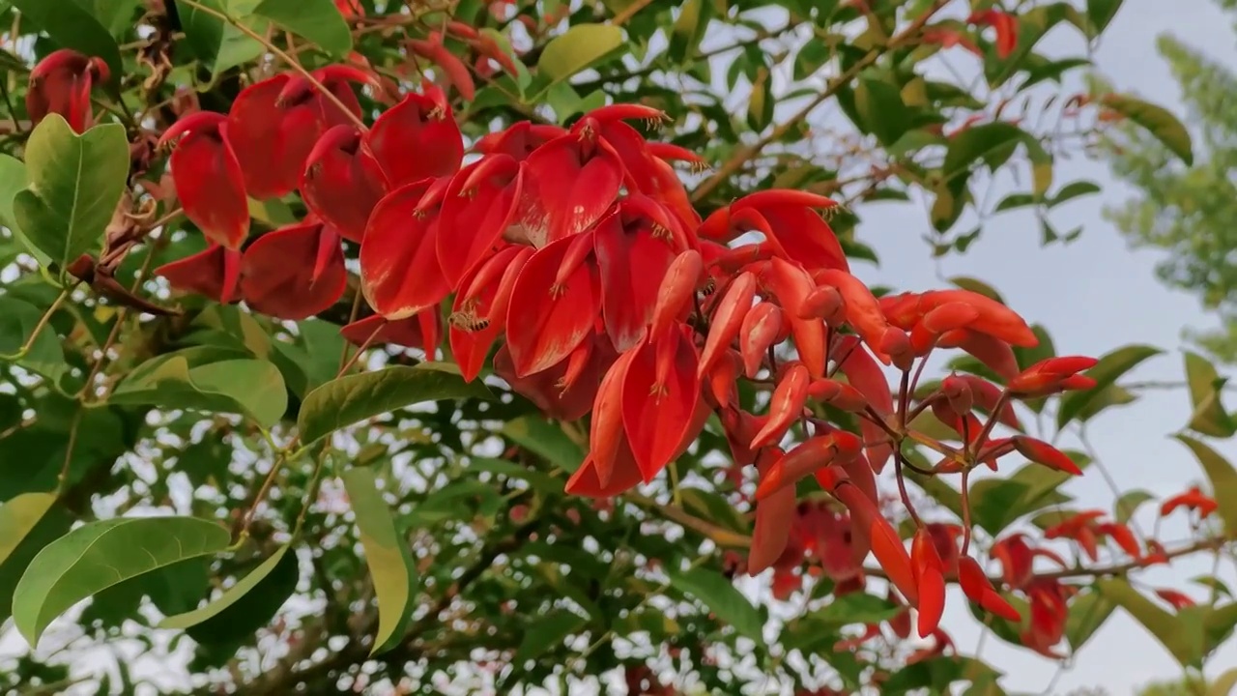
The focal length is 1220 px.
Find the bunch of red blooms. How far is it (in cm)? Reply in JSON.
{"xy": [610, 301], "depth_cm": 32.0}
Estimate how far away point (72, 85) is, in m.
0.449
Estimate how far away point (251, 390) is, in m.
0.437
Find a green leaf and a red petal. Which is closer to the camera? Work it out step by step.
Green leaf: at (104, 564), depth ≈ 35.3 cm
Red petal: at (659, 400), depth ≈ 30.8 cm
Depths: 30.8 < 35.3
Closer: red petal
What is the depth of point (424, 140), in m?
0.386
